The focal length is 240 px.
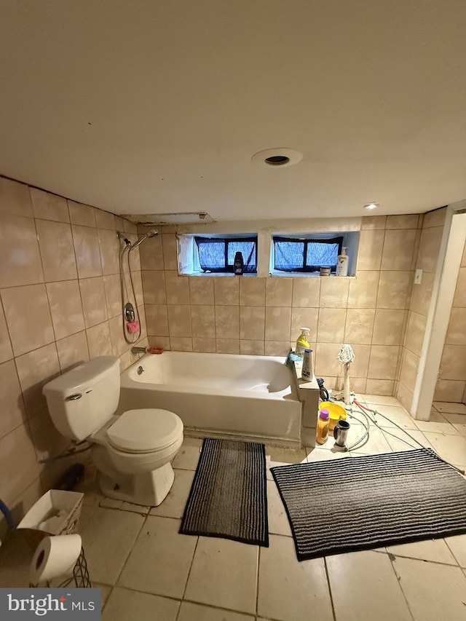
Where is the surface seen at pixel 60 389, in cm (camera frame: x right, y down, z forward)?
(-84, 38, 117)

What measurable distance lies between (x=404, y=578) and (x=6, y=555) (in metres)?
1.80

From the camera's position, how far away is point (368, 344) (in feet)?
7.33

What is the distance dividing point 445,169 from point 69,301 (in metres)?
2.04

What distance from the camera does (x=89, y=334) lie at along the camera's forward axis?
1.66 meters

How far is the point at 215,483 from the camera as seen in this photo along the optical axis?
1.48 metres

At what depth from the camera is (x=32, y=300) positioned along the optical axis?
1.24 meters

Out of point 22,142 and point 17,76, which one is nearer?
point 17,76

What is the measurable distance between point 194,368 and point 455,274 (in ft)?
7.43

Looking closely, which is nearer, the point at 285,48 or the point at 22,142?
the point at 285,48

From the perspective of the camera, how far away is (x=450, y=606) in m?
0.96

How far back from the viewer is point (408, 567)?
1079 millimetres

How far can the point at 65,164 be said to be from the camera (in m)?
0.96

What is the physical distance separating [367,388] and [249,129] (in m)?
2.42

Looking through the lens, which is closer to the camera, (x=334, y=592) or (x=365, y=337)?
(x=334, y=592)

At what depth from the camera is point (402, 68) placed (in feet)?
1.57

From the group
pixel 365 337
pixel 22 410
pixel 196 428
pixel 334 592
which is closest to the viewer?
pixel 334 592

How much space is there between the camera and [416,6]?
36 cm

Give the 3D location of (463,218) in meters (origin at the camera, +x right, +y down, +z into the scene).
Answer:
(1.55, -0.62, 1.61)

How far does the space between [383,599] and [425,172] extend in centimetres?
180

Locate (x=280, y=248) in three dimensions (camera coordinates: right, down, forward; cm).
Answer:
(50, -65, 252)

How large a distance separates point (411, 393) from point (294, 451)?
3.81 ft

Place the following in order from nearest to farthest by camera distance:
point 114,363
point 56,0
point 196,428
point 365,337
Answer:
point 56,0 → point 114,363 → point 196,428 → point 365,337
